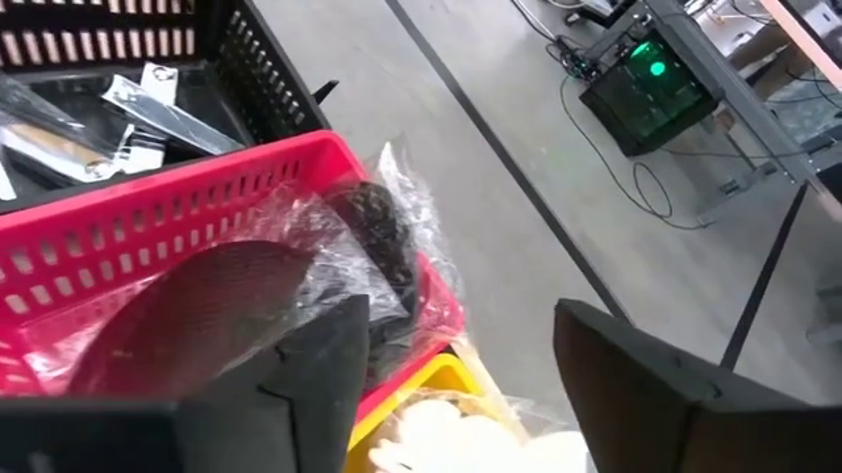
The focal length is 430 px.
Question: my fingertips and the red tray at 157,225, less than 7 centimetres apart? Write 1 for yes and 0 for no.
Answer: 0

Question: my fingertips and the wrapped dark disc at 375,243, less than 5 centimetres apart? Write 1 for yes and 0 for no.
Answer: 0

